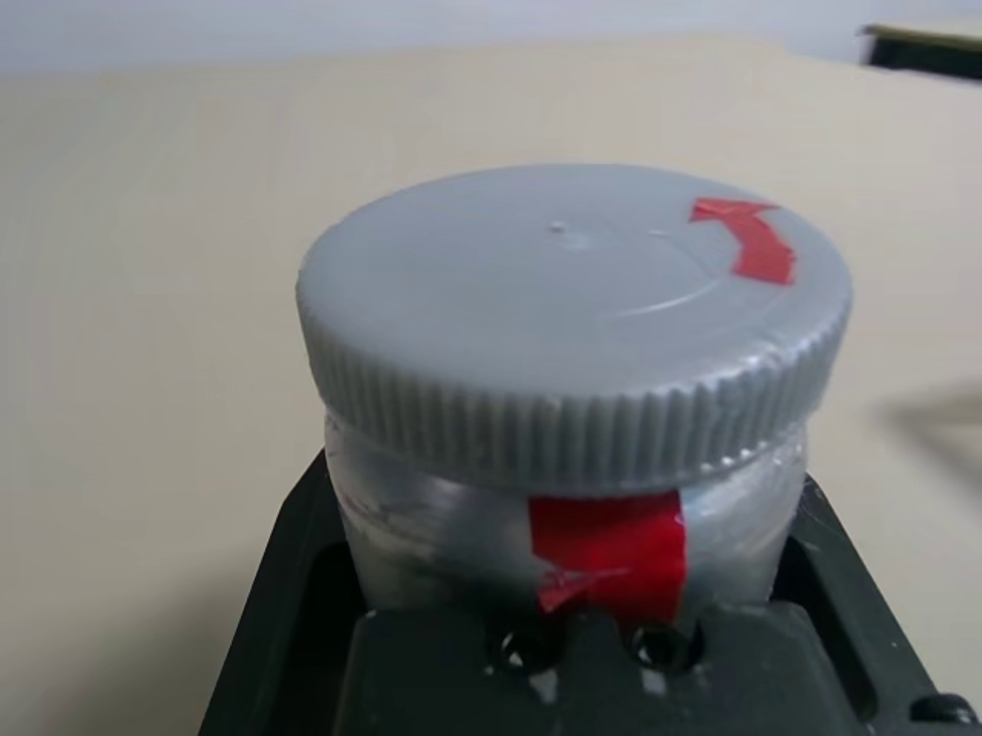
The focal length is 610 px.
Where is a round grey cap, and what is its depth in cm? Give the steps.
Location: (588, 330)
Opposite edges: (303, 328), (843, 328)
Apparent size = 843 - 303 = 540 px
True size ~ 5.6 cm
Depth = focal length * true size / apparent size = 610 * 5.6 / 540 = 6.3 cm
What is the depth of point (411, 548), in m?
0.067
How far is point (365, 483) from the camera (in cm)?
6.8
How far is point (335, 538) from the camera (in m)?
0.081
